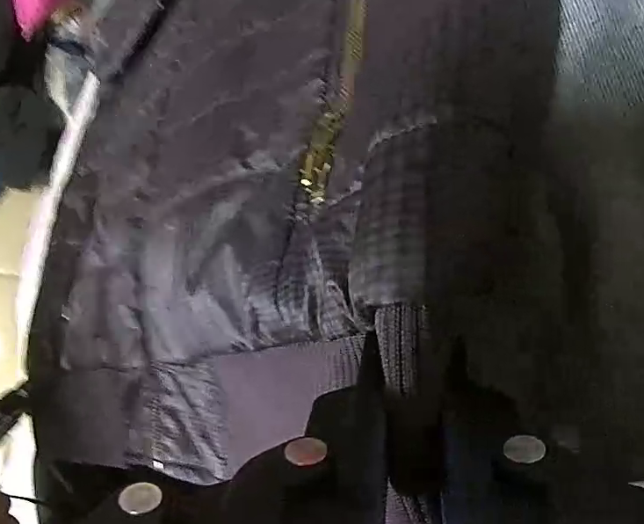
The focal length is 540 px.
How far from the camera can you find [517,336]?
0.389 feet

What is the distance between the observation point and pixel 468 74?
126 millimetres

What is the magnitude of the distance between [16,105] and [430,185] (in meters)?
0.874

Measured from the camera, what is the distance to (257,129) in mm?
222

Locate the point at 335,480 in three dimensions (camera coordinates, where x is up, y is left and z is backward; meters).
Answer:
(-0.035, -0.001, -0.081)

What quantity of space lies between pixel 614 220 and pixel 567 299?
22mm

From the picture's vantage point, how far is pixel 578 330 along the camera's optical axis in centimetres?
12.1

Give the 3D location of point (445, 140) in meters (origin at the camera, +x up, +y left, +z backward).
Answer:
(0.028, -0.028, -0.120)

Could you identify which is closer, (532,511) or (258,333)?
(532,511)

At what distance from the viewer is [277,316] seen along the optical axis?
0.195 metres

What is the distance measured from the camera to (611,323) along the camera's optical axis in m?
0.111

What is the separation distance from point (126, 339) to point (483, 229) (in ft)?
0.856

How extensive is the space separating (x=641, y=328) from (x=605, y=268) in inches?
0.66

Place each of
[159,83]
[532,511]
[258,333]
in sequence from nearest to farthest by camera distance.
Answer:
1. [532,511]
2. [258,333]
3. [159,83]

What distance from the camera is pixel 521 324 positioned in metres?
0.120

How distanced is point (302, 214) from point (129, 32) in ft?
1.177

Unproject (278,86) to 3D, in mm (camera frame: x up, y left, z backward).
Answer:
(74, 20, -222)

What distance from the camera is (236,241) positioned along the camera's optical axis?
0.210 meters

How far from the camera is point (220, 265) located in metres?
0.215

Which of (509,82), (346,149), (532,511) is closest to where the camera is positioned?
(532,511)

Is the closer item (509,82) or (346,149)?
(509,82)

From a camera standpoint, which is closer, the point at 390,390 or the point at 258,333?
the point at 390,390

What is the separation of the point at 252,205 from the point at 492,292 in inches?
4.57
